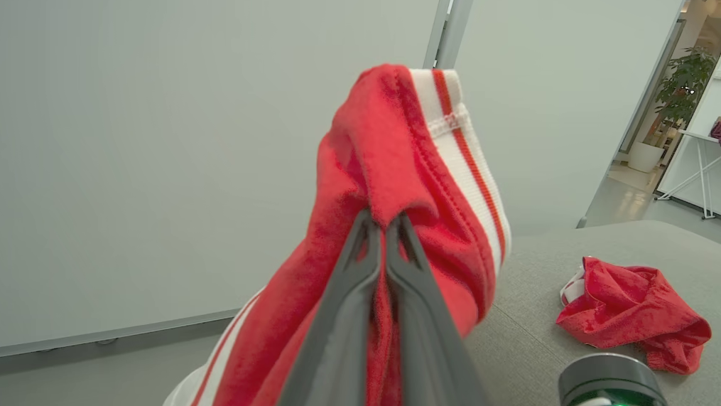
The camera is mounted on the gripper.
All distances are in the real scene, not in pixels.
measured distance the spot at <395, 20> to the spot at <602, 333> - 0.597 m
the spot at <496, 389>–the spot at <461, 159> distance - 0.469 m
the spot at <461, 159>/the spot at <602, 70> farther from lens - The spot at <602, 70>
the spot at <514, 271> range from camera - 0.559 m
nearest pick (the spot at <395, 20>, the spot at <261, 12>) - The spot at <261, 12>
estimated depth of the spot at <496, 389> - 0.457 m
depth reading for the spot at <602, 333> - 0.402 m
